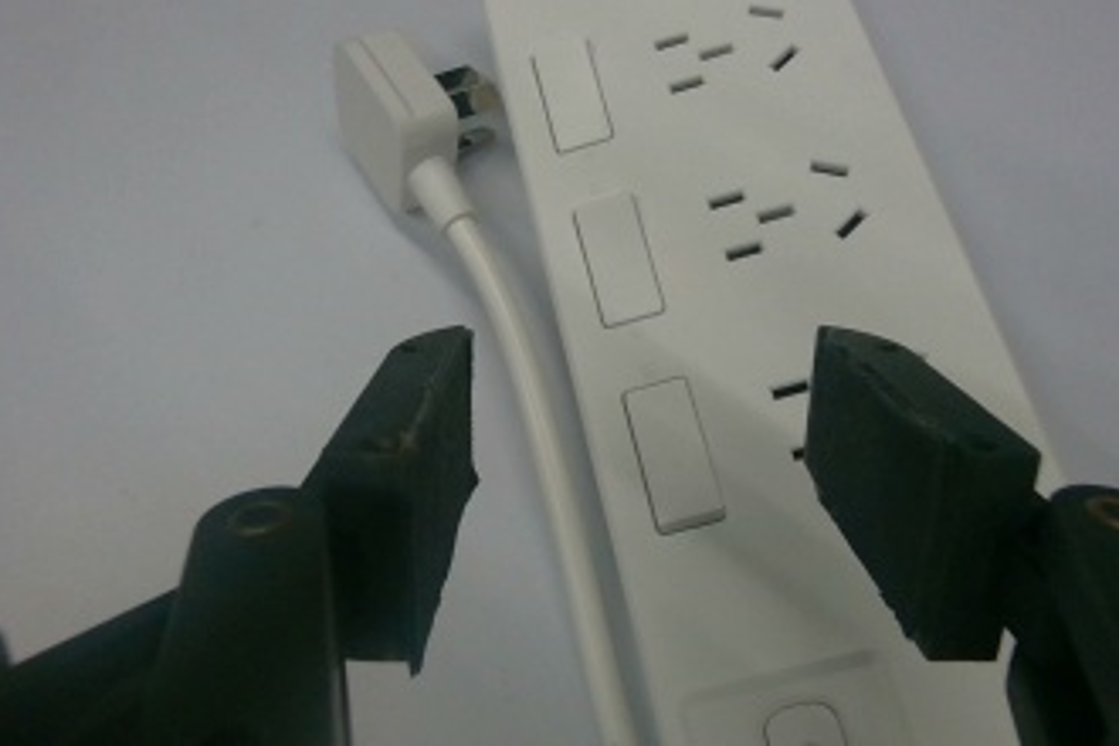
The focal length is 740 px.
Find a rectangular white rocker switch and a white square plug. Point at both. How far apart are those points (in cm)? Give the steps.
Rectangular white rocker switch: at (666, 452), depth ≈ 14.6 cm
White square plug: at (391, 113), depth ≈ 16.8 cm
Difference across the image ≈ 9.5 cm
Depth difference = 16.8 - 14.6 = 2.2 cm
Distance = √(difference across the image² + depth difference²) = √(9.5² + 2.2²) = 9.8 cm
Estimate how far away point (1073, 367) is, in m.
0.161
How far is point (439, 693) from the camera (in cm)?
16.4
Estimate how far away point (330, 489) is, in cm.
7.0
